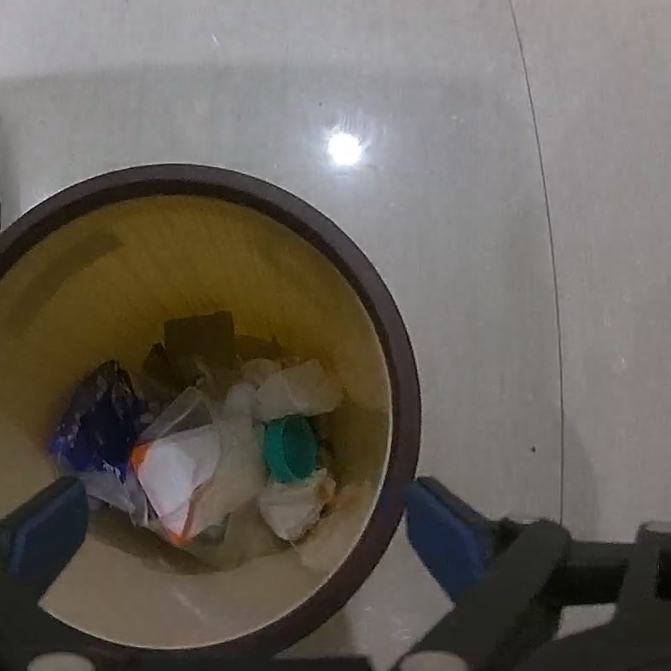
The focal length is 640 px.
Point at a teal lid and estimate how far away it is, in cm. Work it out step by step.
Pixel: (289, 451)
Edges: (290, 415), (290, 483)
Size in the image = 483 − 415 = 68 px
Actual size ≈ 5.1 cm
Depth = focal length × actual size / size in the image = 640 × 5.1 / 68 = 48.0 cm
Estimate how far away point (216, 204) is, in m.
0.325
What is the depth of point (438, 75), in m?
0.599
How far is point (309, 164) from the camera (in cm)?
59.1
